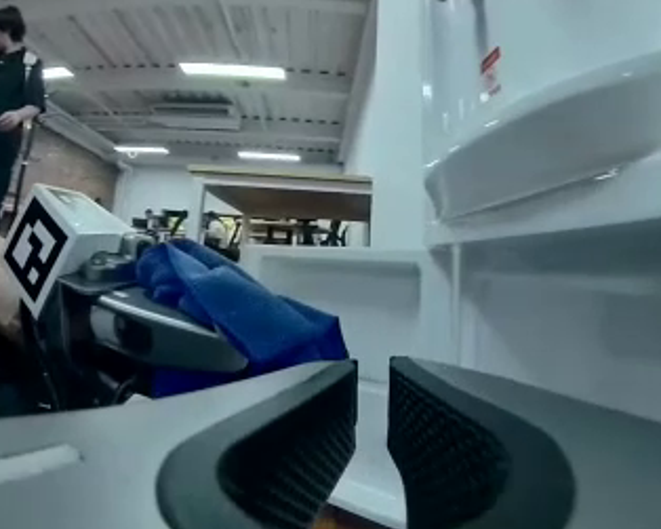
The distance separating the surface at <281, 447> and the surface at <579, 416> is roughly 7.5 centimetres.
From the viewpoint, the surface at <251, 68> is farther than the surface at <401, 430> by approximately 286.3 centimetres.
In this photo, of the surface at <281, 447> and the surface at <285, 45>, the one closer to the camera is the surface at <281, 447>.
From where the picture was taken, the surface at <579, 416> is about 6.3 centimetres away.
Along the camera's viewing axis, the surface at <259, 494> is 7.2 centimetres out.
